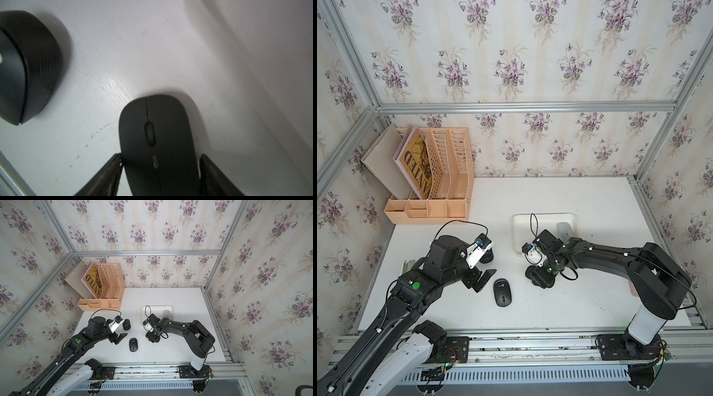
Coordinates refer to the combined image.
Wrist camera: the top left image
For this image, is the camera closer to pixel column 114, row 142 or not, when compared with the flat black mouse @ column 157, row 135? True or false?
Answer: false
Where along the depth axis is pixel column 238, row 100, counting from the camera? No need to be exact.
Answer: 9 cm
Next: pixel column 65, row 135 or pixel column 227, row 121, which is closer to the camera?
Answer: pixel column 227, row 121
